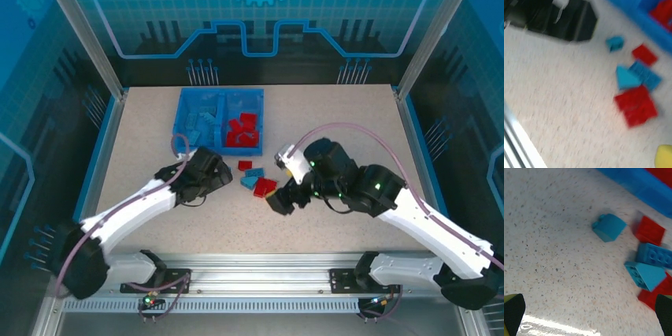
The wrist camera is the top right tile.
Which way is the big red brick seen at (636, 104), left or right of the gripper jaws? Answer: right
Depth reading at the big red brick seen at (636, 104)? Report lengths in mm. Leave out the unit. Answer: 352
